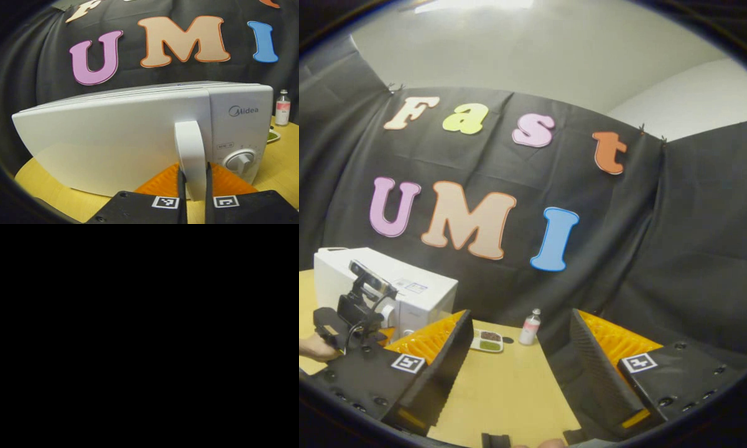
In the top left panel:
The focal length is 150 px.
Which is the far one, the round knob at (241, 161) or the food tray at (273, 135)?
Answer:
The food tray.
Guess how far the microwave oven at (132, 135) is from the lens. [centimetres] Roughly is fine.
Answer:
15 centimeters.
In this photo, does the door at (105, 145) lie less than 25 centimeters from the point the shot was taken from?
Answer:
Yes.
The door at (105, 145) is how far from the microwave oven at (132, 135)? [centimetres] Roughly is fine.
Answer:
4 centimeters.
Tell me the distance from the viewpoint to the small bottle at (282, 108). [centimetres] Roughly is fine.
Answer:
37 centimeters.
